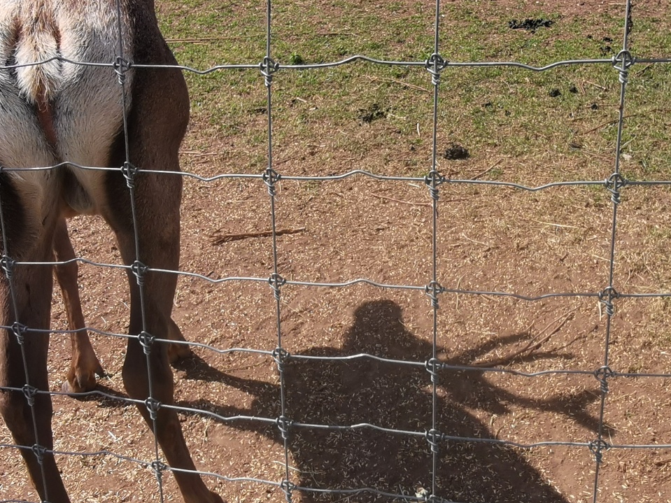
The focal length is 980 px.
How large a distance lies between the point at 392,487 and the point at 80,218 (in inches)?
137

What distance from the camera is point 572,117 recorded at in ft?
23.7

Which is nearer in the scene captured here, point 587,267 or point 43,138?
point 43,138

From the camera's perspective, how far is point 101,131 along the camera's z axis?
3365 mm

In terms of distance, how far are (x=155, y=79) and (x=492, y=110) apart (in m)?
4.31

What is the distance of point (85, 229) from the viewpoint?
641 cm

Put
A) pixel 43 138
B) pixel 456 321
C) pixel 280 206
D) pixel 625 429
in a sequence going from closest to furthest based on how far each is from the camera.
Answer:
pixel 43 138 → pixel 625 429 → pixel 456 321 → pixel 280 206

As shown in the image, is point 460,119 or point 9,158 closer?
point 9,158

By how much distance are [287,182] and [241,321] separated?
1.88 metres

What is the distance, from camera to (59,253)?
467 centimetres

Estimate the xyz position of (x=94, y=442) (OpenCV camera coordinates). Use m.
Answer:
(-1.09, 0.87, 4.47)

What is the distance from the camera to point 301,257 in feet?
19.1

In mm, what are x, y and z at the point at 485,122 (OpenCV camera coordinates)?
(1119, -965, 7252)

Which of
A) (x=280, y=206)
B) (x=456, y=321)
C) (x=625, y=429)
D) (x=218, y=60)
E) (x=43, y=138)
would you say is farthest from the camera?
(x=218, y=60)

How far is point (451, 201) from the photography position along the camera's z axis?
20.9ft

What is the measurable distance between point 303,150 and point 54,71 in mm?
3846

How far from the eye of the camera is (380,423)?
4.45 meters

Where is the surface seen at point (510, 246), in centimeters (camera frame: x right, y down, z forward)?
(104, -3, 575)

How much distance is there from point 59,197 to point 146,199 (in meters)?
0.33

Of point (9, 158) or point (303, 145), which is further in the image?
point (303, 145)

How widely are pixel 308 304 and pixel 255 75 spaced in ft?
12.1

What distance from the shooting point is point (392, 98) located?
25.6 feet

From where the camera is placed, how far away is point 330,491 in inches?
115
